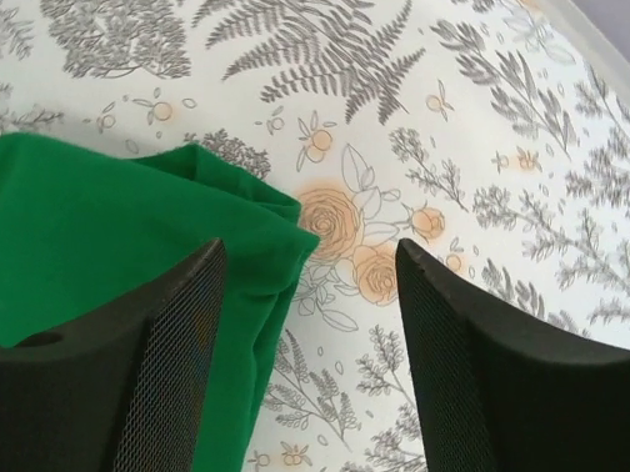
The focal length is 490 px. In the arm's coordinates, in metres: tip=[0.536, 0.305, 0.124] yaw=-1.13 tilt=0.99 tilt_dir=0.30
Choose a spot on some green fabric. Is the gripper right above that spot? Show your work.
Green fabric: at (36, 229)
Going straight down, the gripper lands at: (282, 248)
Error right in the image ~ -0.098 m
Error up in the image ~ 0.008 m
Image right, in the arm's axes = (cos(yaw), sin(yaw)) = (cos(-1.13), sin(-1.13)) = (0.427, -0.904)
Image up, in the arm's axes = (-sin(yaw), cos(yaw)) = (0.904, 0.427)
Move = error right * image right + error up * image up = -0.098 * (0.427, -0.904) + 0.008 * (0.904, 0.427) = (-0.035, 0.092) m
Target = tip + move = (0.536, 0.305) + (-0.035, 0.092) = (0.501, 0.397) m
Distance to move = sqrt((-0.035)**2 + 0.092**2) = 0.098 m
Lined up (within 0.02 m)? 0.098 >= 0.02, so no
